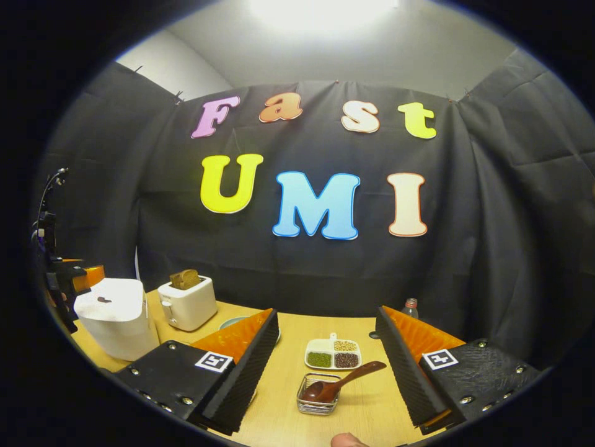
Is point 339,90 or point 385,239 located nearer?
point 385,239

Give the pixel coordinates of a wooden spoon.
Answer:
(339, 384)

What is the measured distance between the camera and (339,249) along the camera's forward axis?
2.592 ft

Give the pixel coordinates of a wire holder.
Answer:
[318,406]

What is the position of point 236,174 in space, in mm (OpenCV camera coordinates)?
(-300, -263, 904)

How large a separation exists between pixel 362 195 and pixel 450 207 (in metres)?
0.402

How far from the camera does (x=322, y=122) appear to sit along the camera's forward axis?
860 mm

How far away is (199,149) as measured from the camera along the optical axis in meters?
0.956

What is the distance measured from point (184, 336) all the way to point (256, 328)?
608mm

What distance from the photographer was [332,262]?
0.792 metres

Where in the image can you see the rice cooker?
(116,326)

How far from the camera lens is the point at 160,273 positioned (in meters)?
0.920

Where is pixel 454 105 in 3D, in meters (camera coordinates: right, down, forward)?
(0.865, -0.798, 0.668)

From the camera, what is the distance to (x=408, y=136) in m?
0.767

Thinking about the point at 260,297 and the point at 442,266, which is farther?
the point at 260,297

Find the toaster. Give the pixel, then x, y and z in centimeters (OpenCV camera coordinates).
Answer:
(187, 302), at (-35.9, 27.5, 51.2)

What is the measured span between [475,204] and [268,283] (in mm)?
987

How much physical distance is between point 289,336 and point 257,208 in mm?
606

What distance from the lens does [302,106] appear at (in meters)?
0.886

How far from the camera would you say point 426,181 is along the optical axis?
28.49 inches

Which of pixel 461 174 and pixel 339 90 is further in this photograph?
pixel 339 90
